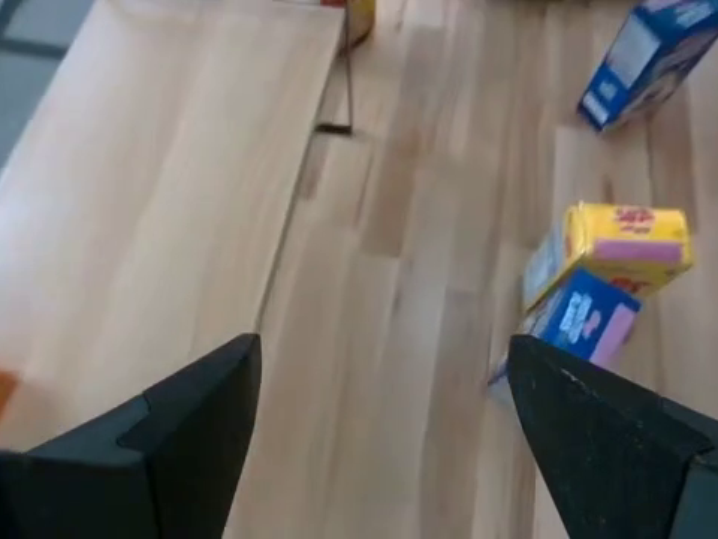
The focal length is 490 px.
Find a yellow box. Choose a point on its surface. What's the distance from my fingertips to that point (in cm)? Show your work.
Where the fingertips would meet: pixel (391, 358), depth ~ 11.0 cm
Yellow box: pixel (624, 241), depth ~ 30.5 cm
Forward = object depth - fingertip depth = 30.5 - 11.0 = 19.5 cm
Right of the fingertips ~ 16.6 cm
Down from the fingertips ~ -3.9 cm
Straight-line distance = sqrt(forward**2 + right**2 + down**2) = sqrt(19.5**2 + 16.6**2 + (-3.9)**2) = 25.9 cm
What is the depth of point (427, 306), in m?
0.427
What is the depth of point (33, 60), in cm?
168.6
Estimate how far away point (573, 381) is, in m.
0.081
